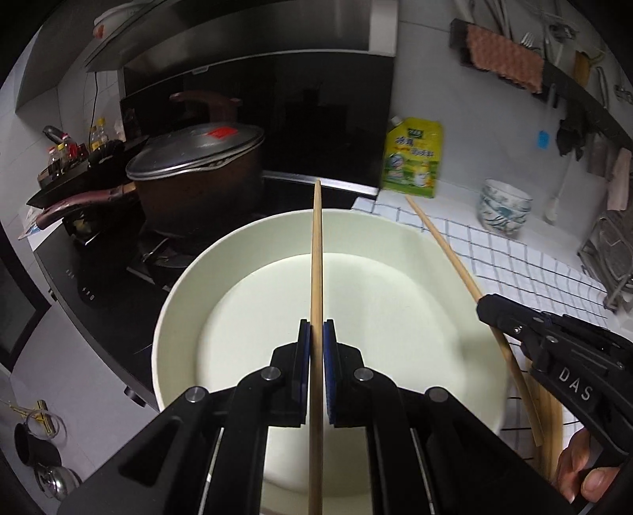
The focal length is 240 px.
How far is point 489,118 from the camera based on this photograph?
0.350 m

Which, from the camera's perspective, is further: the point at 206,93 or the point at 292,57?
the point at 292,57

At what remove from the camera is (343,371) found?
0.082 metres

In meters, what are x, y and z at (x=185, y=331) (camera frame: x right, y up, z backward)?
(-0.115, -0.058, -0.186)

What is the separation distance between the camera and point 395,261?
0.280 meters

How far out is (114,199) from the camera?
0.218 m

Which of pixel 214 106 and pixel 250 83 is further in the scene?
pixel 250 83

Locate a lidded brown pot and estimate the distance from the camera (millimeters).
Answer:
(198,174), 214 millimeters

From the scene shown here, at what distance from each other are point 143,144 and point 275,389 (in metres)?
0.573

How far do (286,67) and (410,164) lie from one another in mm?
332

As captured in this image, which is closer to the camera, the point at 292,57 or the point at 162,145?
the point at 162,145

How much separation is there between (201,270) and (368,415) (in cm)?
19.5

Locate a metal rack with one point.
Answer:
(609, 258)

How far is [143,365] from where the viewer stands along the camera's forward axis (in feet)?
0.662

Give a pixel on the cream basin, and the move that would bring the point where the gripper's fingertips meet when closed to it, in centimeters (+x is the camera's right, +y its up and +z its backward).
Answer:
[190, 277], offset (-11.3, 2.4, -6.6)

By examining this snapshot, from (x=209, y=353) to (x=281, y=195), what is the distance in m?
0.357

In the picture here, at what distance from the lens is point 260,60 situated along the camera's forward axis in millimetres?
358

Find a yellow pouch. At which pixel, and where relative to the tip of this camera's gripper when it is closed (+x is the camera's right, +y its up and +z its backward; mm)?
[414,159], offset (212, 266, -330)

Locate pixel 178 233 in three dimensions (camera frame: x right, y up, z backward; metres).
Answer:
(-0.166, 0.038, -0.257)

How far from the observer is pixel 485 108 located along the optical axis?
34.0 centimetres

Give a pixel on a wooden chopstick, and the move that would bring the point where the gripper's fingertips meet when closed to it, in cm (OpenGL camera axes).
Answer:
(317, 254), offset (0.1, 4.2, -2.8)

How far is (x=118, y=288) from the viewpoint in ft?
0.911
